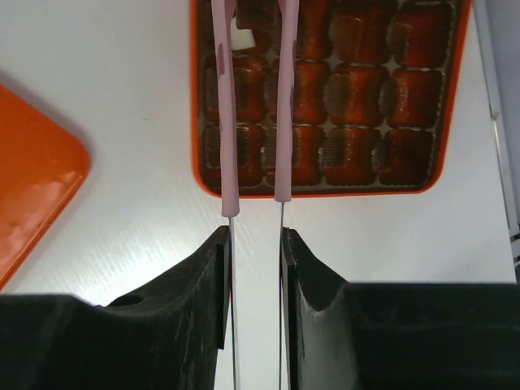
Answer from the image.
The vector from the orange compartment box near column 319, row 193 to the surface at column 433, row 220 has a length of 16.3 centimetres.
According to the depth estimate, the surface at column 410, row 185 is 26.6 centimetres from the camera.
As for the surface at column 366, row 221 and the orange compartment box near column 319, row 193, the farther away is the surface at column 366, row 221.
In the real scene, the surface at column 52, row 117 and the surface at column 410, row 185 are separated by 26.6 centimetres, point to point.
